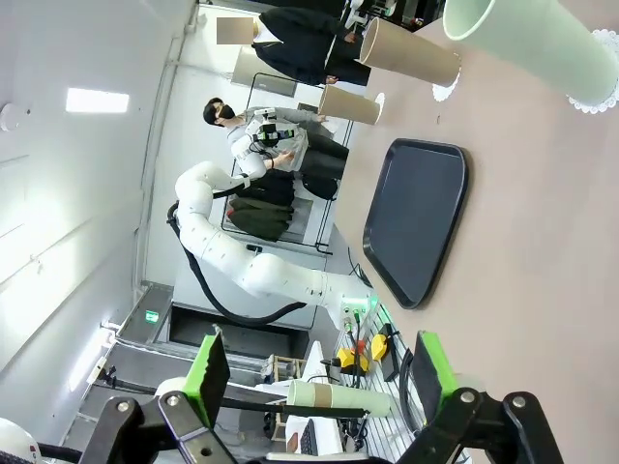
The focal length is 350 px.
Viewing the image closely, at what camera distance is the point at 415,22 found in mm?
2580

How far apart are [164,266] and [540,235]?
4.911m

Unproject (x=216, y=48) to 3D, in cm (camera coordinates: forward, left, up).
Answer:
(377.4, 118.3, 240.4)

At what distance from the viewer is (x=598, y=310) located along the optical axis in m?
0.215

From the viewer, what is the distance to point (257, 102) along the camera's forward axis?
4.120 metres

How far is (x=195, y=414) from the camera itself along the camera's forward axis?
87 mm

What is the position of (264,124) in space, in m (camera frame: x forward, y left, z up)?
(1.258, 0.177, 0.446)

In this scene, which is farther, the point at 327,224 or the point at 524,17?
the point at 327,224

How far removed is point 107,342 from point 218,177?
10.826 ft

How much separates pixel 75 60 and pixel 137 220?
2337mm

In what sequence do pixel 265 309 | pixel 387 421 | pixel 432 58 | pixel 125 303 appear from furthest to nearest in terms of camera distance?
pixel 265 309 > pixel 125 303 > pixel 387 421 > pixel 432 58

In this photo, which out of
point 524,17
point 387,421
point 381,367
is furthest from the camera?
point 381,367

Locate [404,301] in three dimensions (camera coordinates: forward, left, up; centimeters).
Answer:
(54.9, -15.0, -9.3)

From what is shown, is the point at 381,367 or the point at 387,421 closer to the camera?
the point at 387,421

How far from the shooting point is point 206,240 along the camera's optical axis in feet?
3.339

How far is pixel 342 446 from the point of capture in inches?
36.37

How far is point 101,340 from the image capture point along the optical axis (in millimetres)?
3398

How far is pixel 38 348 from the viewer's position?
2.143 meters

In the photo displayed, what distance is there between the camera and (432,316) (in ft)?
1.562

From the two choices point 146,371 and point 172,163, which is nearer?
point 146,371

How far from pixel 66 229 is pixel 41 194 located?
19.65 inches

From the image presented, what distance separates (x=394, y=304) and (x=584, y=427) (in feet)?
1.373

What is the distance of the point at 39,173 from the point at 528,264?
2650mm
